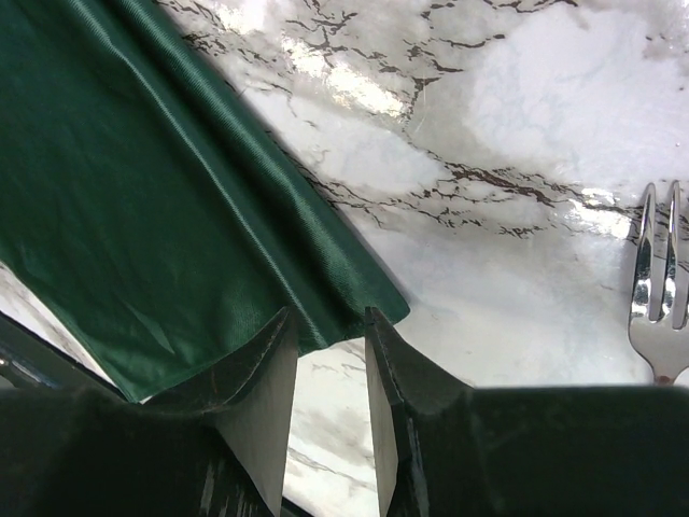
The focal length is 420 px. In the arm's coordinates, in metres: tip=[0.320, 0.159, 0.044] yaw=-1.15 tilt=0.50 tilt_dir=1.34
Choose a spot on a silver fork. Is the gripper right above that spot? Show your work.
Silver fork: at (661, 341)
Spot straight below the gripper: (352, 284)
Offset right in the picture ≈ 0.103 m
Offset up in the picture ≈ 0.007 m, after correcting for the viewing angle (in raw pixels, the point is below the landing spot)
Picture right, in the arm's axes = (cos(yaw), sin(yaw)) = (cos(-1.15), sin(-1.15)) = (0.408, -0.913)
Picture up, in the arm's axes = (-sin(yaw), cos(yaw)) = (0.913, 0.408)
Move = offset right × picture right + offset up × picture up = 0.103 × (0.408, -0.913) + 0.007 × (0.913, 0.408) = (0.048, -0.091) m
Target = tip + move = (0.320, 0.159) + (0.048, -0.091) = (0.368, 0.068) m
Length of the move = √(0.048² + (-0.091)²) = 0.103 m
Lined up (within 0.02 m)? 0.103 ≥ 0.02, so no
